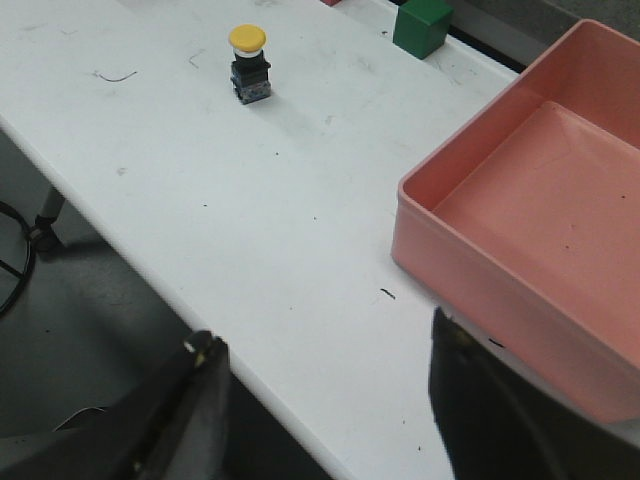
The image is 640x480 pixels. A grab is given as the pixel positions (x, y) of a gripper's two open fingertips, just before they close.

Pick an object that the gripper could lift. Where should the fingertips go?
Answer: [[221, 61], [277, 59]]

